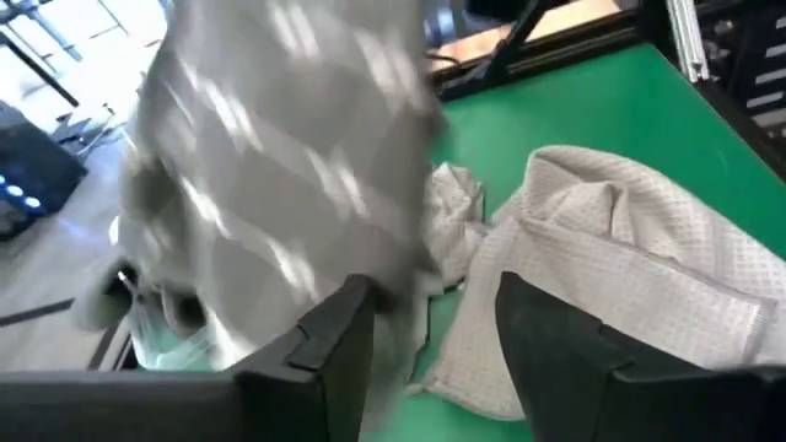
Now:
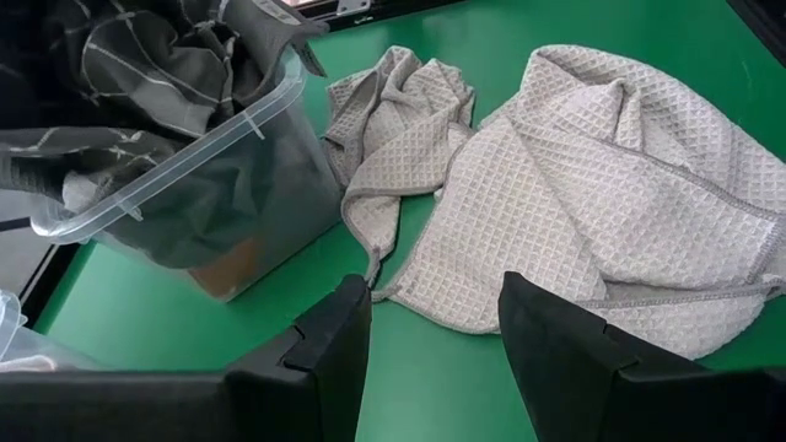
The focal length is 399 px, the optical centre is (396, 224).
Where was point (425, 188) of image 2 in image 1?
[449, 282]
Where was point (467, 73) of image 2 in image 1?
[475, 169]
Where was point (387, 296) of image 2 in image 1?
[425, 388]
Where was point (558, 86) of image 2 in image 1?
[557, 182]
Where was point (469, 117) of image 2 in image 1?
[481, 212]
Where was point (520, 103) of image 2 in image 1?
[525, 199]
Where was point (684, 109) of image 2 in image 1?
[668, 200]
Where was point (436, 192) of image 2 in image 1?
[459, 286]
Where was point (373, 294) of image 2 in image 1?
[413, 385]
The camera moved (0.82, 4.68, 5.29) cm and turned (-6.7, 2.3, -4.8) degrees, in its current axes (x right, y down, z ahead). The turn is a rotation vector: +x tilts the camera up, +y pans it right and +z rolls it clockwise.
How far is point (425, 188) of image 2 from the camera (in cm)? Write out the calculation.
In image 1: (449, 282)
Lens distortion: small
Corrected for the turn = (449, 282) rotated by (6.7, -2.3, 4.8) degrees = (429, 238)
Parallax in y = 238 − 188 = 50 px
Pixels from centre = 238 − 224 = 14 px
Depth = (focal length × move down − pixels from centre × move ahead) / parallax = (399 × 4.68 − 14 × 5.29) / 50 = (1867.32 − 74.06) / 50 = 1793.26 / 50 = 35.9 cm
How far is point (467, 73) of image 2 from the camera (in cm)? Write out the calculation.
In image 1: (475, 169)
Lens distortion: small
Corrected for the turn = (475, 169) rotated by (6.7, -2.3, 4.8) degrees = (466, 127)
Parallax in y = 127 − 73 = 54 px
Pixels from centre = 127 − 224 = -97 px
Depth = (focal length × move down − pixels from centre × move ahead) / parallax = (399 × 4.68 − (-97) × 5.29) / 54 = (1867.32 − (-513.13)) / 54 = 2380.45 / 54 = 44.1 cm
